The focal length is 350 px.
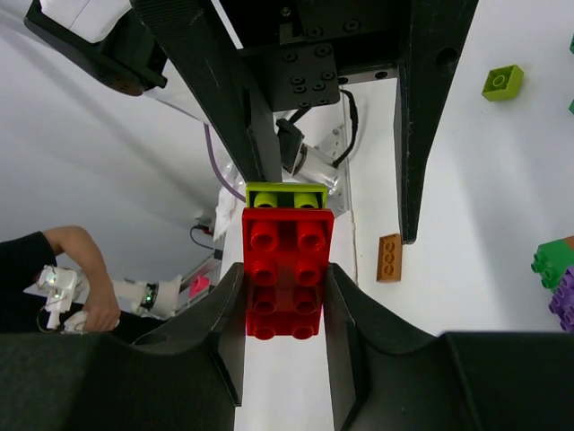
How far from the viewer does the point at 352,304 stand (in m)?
0.097

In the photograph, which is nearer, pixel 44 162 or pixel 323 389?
pixel 323 389

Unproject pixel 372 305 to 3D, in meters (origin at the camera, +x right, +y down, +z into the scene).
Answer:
(0.021, 0.023, 0.096)

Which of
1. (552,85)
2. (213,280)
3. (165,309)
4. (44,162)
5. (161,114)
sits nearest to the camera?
(552,85)

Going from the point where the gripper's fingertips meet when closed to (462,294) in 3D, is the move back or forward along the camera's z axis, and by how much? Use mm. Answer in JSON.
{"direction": "forward", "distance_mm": 228}

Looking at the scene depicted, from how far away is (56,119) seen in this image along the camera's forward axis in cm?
107.0

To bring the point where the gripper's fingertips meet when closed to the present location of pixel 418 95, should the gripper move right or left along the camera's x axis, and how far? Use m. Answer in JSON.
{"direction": "right", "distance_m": 0.048}

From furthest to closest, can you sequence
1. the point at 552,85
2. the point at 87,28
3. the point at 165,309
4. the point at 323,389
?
the point at 165,309, the point at 323,389, the point at 552,85, the point at 87,28

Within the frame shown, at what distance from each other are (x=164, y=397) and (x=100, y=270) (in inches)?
43.57

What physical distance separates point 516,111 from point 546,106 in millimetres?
31

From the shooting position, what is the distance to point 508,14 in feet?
1.462

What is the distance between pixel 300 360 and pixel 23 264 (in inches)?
33.90

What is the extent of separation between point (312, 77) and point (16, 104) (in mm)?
1215

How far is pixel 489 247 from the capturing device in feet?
1.209

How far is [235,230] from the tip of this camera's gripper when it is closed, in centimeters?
84.8

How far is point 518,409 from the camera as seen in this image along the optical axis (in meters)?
0.030

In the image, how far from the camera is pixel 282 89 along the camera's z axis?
0.583ft

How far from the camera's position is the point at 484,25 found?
473mm

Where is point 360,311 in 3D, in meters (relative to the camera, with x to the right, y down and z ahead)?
(0.017, 0.024, 0.092)

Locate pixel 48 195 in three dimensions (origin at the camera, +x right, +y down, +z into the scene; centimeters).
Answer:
(-95.2, -9.6, 135.9)

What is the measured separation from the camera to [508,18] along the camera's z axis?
1.462 ft

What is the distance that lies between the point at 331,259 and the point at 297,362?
17.4 centimetres

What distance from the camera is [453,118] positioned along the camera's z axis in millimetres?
468

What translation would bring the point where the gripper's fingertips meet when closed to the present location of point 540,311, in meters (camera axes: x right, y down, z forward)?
(0.223, 0.060, 0.162)

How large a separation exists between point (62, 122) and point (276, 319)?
4.022 feet
